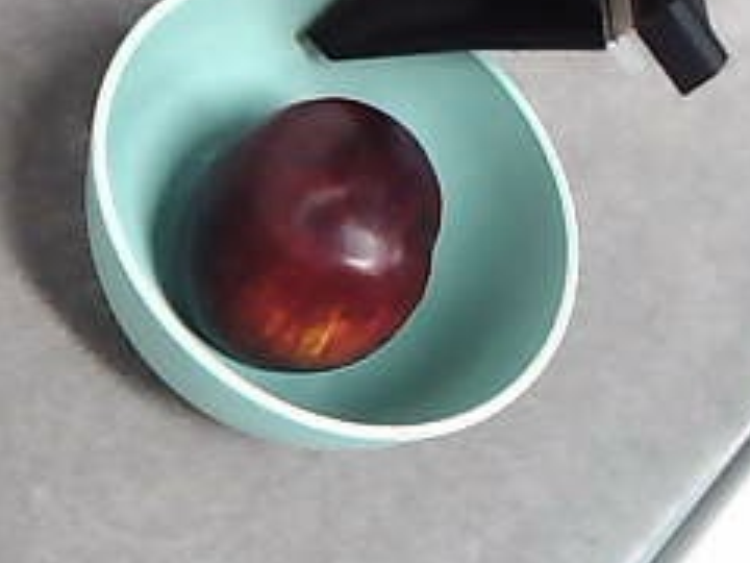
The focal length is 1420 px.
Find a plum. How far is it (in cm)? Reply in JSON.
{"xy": [323, 233], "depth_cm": 31.5}
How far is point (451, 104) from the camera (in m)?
0.36
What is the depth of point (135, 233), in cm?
35.2
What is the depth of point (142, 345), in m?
0.32
